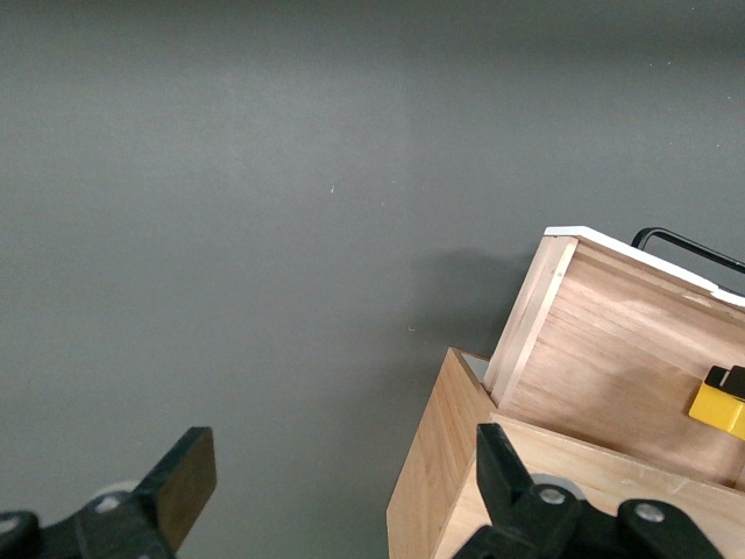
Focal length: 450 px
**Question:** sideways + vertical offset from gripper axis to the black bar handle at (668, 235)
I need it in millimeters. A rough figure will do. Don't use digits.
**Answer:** two hundred eighty-nine millimetres to the right and eighty-five millimetres up

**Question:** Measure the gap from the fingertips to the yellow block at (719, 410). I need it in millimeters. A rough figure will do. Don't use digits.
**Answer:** four hundred forty-nine millimetres

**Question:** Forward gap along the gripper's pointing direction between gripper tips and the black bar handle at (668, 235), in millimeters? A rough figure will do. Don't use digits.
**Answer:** two hundred seventy-two millimetres

